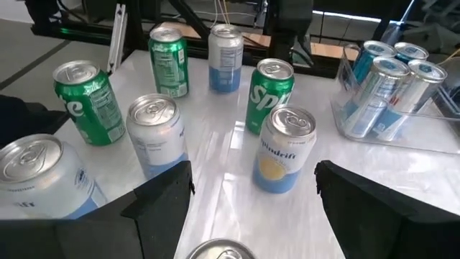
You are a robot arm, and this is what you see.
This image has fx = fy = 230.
How far do you reckon the green can at pixel (83, 90) is from the blue-silver can at pixel (226, 40)?
Roughly 235 millimeters in a straight line.

Compute the real length of the green can at pixel (83, 90).
It comes to about 127 millimeters.

What's the span of the blue-silver can at pixel (226, 40) along its longest direction?
Around 125 millimeters, longest side.

Does the blue-silver can at pixel (226, 40) stretch wider than 30 millimeters? (yes/no)
yes

To grasp the green can at pixel (83, 90), what opening width is needed?
Approximately 62 millimeters.

